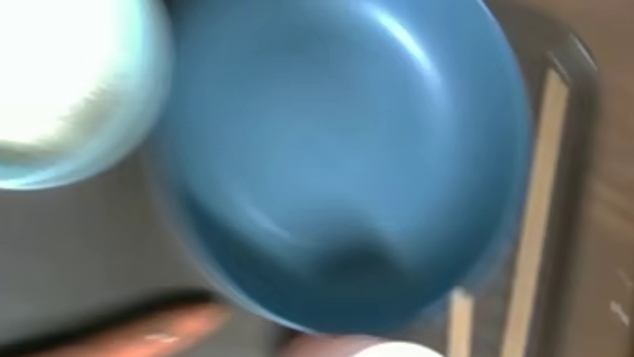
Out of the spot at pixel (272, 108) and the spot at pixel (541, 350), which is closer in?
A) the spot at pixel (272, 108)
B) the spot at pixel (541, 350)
A
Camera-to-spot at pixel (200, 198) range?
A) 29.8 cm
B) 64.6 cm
A
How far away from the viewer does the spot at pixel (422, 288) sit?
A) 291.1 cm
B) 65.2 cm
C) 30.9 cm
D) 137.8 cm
C
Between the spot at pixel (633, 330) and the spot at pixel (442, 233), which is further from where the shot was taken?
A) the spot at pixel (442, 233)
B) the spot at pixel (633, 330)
B
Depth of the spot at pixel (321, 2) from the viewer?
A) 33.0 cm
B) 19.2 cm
A
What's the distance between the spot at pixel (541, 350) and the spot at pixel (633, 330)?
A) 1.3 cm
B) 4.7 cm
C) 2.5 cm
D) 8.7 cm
D
